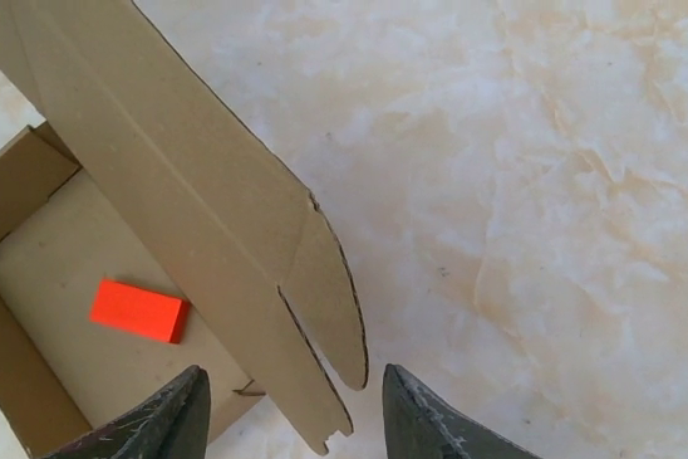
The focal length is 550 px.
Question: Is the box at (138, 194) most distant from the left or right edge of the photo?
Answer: right

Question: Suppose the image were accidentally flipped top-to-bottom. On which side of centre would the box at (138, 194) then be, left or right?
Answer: left

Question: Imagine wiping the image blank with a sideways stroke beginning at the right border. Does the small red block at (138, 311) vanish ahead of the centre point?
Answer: no

